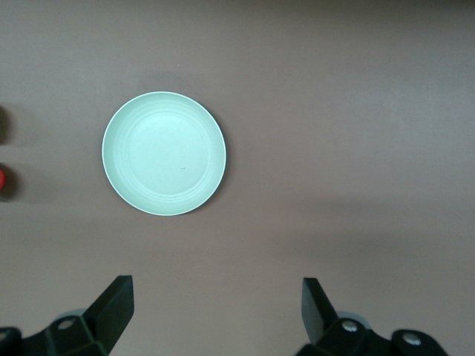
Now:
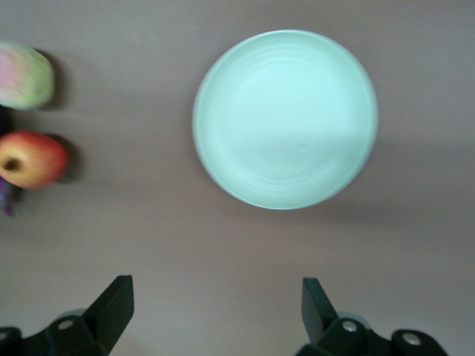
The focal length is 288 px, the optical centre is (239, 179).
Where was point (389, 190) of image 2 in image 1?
[249, 200]
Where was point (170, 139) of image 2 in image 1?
[88, 166]
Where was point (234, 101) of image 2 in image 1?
[133, 138]
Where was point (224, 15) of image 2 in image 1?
[124, 82]
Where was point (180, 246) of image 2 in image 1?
[97, 250]
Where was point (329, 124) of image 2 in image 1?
[200, 153]
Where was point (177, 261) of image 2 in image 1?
[95, 263]
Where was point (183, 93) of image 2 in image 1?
[98, 133]
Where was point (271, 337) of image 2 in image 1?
[175, 329]
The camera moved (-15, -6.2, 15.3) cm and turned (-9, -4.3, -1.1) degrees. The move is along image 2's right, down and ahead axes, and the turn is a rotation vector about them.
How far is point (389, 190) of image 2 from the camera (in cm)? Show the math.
Match in image 1: (249, 200)
Lens distortion: small
Corrected for the turn = (249, 200) rotated by (9, 4.3, 1.1) degrees = (271, 155)
Shift in x = 271 − 389 = -118 px
Pixels from centre = 271 − 239 = 32 px
Depth = (focal length × move right − pixels from centre × move ahead) ÷ shift = (288 × (-15) − 32 × 15.3) ÷ (-118) = (-4320 − 489.6) ÷ (-118) = -4809.6 ÷ (-118) = 40.8 cm
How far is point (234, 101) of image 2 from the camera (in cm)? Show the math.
Match in image 1: (133, 138)
Lens distortion: small
Corrected for the turn = (133, 138) rotated by (9, 4.3, 1.1) degrees = (155, 90)
Shift in x = 155 − 234 = -79 px
Pixels from centre = 155 − 239 = -84 px
Depth = (focal length × move right − pixels from centre × move ahead) ÷ shift = (288 × (-15) − (-84) × 15.3) ÷ (-79) = (-4320 − (-1285.2)) ÷ (-79) = -3034.8 ÷ (-79) = 38.4 cm
